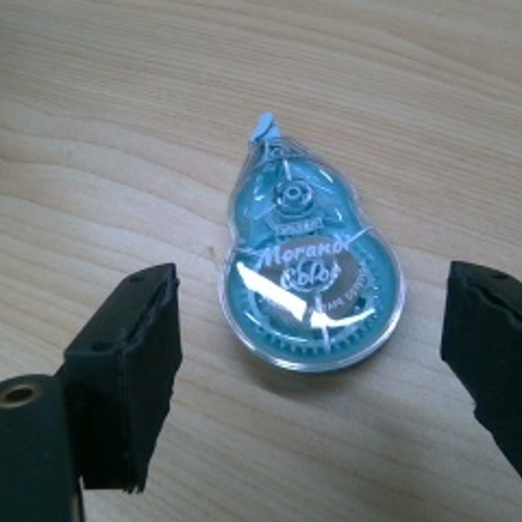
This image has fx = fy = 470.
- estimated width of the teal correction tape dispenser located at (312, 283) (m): 0.049
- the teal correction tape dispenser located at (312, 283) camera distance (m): 0.129
